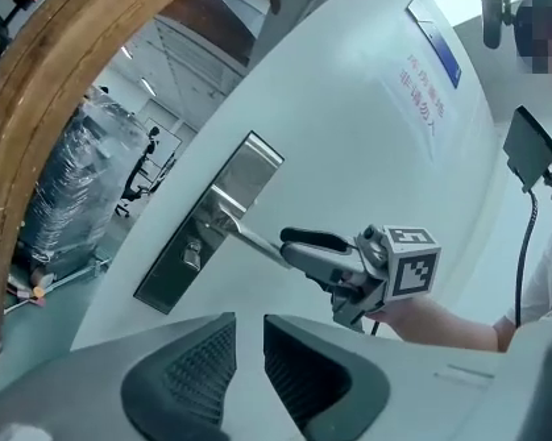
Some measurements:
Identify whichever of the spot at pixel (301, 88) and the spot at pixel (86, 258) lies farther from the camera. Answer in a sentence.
Of the spot at pixel (301, 88) and the spot at pixel (86, 258), the camera is farther from the spot at pixel (86, 258).
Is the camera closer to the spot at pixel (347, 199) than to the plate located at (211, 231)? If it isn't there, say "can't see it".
no
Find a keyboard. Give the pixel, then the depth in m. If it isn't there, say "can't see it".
can't see it
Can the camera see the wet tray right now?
no
